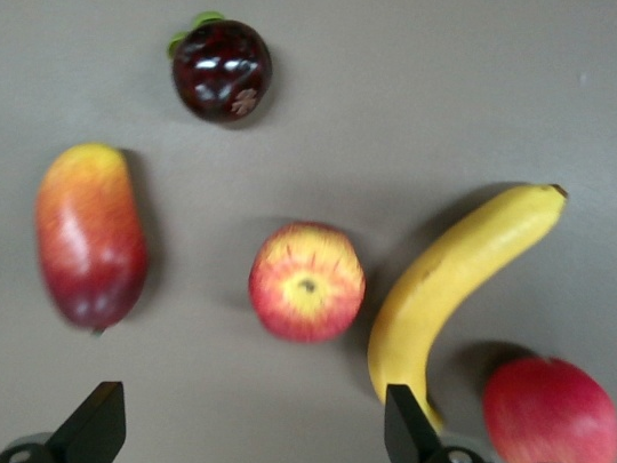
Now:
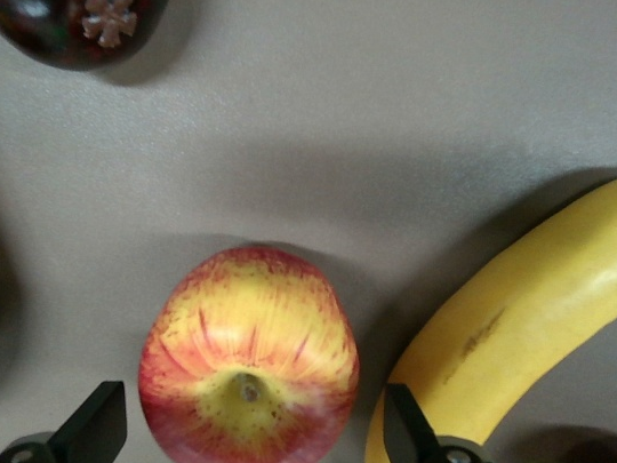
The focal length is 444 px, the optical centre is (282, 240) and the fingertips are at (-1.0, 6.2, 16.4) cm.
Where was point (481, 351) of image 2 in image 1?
[431, 278]
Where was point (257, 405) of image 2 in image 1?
[314, 294]
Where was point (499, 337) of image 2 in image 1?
[441, 270]
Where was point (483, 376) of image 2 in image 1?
[433, 292]
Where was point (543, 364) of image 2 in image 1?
[466, 286]
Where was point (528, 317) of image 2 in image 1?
[457, 260]
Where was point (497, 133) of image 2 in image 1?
[446, 161]
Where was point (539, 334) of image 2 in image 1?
[463, 269]
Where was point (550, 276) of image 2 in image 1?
[469, 238]
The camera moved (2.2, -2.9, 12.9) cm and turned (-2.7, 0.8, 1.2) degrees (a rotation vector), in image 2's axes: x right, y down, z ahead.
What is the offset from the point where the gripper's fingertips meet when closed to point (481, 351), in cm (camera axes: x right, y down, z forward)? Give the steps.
In image 1: (431, 278)
Lens distortion: small
Without the rotation = (431, 278) rotated by (2.7, -0.8, -1.2) degrees = (424, 254)
Shift in y = 254 - 351 = -97 px
Pixels from centre = 254 - 240 = 14 px
Depth = (focal length * move down - pixels from centre * move ahead) / shift = (444 * (-2.9) - 14 * 12.9) / (-97) = (-1287.6 - 180.6) / (-97) = -1468.2 / (-97) = 15.1 cm
Right of the camera = (x - centre x) * depth / focal length = (481 - 282) * 15.1 / 444 = 6.8 cm
Down from the camera = (y - centre y) * depth / focal length = (351 - 240) * 15.1 / 444 = 3.8 cm
From the fingertips = (right, down, depth) - fingertips = (6.8, 3.8, 15.1) - (-1.0, 6.2, 16.4) = (7.8, -2.4, -1.3) cm
Is that point where the fingertips would close? no
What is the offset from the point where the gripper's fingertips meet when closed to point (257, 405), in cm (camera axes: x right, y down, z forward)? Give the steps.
In image 1: (314, 294)
Lens distortion: small
Without the rotation = (314, 294) rotated by (2.7, -0.8, -1.2) degrees = (309, 272)
Shift in y = 272 - 405 = -133 px
Pixels from centre = 272 - 240 = 32 px
Depth = (focal length * move down - pixels from centre * move ahead) / shift = (444 * (-2.9) - 32 * 12.9) / (-133) = (-1287.6 - 412.8) / (-133) = -1700.4 / (-133) = 12.8 cm
Right of the camera = (x - centre x) * depth / focal length = (257 - 282) * 12.8 / 444 = -0.7 cm
Down from the camera = (y - centre y) * depth / focal length = (405 - 240) * 12.8 / 444 = 4.8 cm
From the fingertips = (right, down, depth) - fingertips = (-0.7, 4.8, 12.8) - (-1.0, 6.2, 16.4) = (0.3, -1.4, -3.6) cm
Is that point where the fingertips would close? maybe
